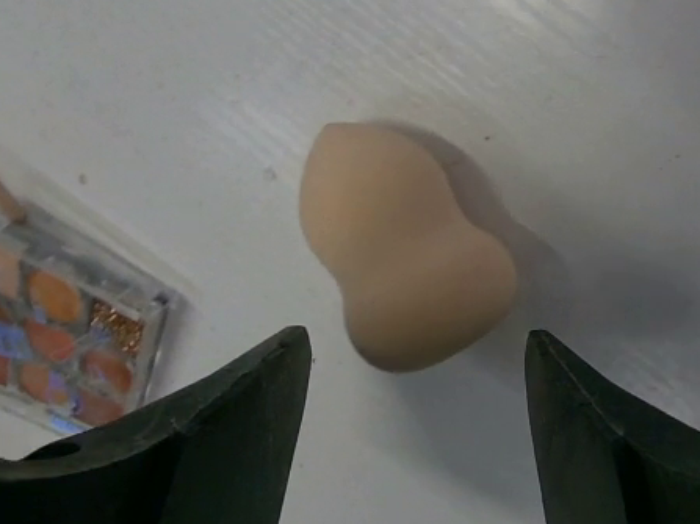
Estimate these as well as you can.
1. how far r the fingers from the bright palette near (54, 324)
0.12 meters
